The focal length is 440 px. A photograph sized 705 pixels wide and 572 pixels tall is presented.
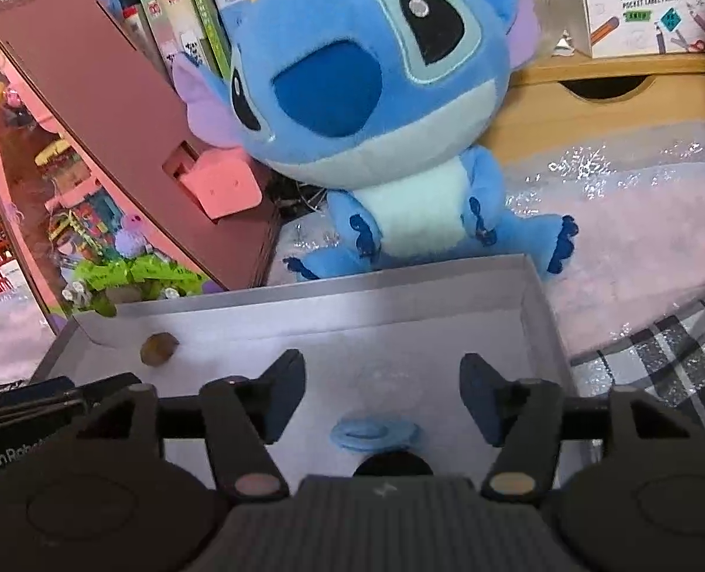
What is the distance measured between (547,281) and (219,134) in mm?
206

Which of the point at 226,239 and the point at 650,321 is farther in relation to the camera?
the point at 226,239

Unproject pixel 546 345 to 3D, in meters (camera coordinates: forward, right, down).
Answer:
(0.161, 0.077, 0.025)

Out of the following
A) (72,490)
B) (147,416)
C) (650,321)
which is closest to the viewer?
(72,490)

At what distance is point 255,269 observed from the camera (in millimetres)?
270

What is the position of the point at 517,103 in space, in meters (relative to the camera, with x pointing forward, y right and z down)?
(0.261, 0.110, -0.122)

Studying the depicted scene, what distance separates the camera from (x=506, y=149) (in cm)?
27.9

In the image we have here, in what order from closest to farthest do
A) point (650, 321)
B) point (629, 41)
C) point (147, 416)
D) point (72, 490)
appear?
point (72, 490)
point (147, 416)
point (650, 321)
point (629, 41)

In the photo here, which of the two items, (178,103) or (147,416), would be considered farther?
(178,103)

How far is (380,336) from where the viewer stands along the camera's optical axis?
0.708 feet

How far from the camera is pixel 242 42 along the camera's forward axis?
17.6 cm

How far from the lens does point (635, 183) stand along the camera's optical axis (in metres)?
0.246

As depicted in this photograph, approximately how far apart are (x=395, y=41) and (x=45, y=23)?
0.672 ft

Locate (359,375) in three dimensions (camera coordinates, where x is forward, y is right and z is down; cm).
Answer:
(20.2, 0.3, 4.2)

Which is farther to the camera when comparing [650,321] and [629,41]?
[629,41]

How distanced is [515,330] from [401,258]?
0.228 ft

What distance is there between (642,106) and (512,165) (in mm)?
113

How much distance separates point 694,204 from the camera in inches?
8.57

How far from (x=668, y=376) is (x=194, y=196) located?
26.4 centimetres

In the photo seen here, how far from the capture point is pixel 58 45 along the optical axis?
0.177 meters

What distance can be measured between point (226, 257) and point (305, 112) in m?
0.113

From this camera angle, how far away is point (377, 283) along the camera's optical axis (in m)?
0.210

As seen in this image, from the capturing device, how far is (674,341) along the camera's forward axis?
6.11 inches
